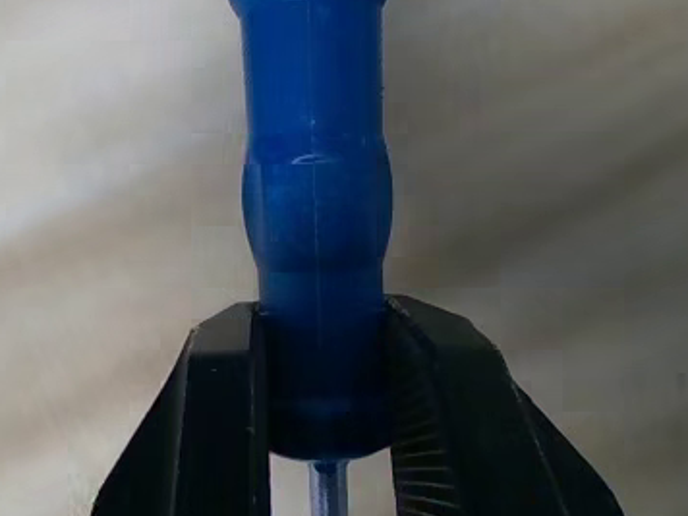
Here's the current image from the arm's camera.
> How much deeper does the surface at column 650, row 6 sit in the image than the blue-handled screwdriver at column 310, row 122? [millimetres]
roughly 99 millimetres
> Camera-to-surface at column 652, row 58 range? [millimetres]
roughly 186 millimetres
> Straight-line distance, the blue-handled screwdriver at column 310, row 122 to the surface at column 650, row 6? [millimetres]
roughly 132 millimetres
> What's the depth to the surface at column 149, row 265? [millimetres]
roughly 182 millimetres
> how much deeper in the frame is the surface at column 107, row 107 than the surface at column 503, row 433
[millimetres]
roughly 120 millimetres
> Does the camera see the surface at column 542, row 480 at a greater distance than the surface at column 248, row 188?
no
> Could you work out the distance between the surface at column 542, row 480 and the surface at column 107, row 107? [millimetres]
roughly 157 millimetres
